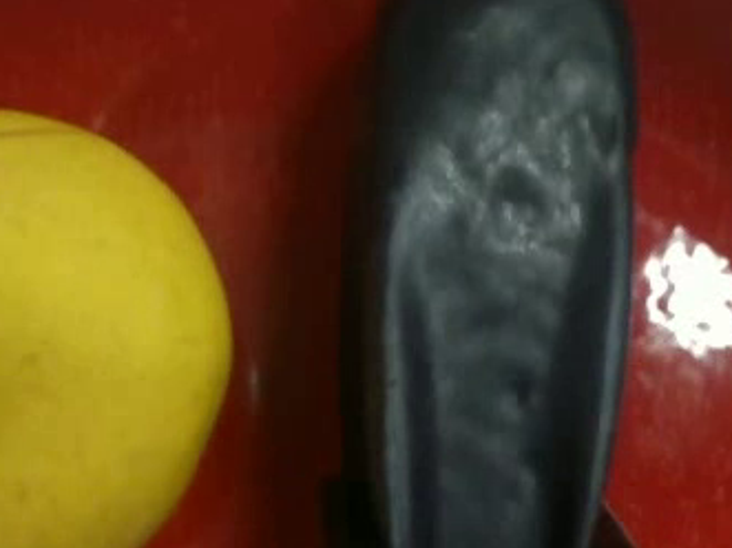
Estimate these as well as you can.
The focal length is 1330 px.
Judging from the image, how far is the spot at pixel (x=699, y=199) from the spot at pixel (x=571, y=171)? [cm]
6.5 cm
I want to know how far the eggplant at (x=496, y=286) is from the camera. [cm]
17.2 cm
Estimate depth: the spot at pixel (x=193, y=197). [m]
0.228 m
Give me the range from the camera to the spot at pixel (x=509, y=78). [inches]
7.0 in
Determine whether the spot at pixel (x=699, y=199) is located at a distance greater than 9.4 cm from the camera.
Yes
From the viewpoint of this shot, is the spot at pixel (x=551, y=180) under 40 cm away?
Yes
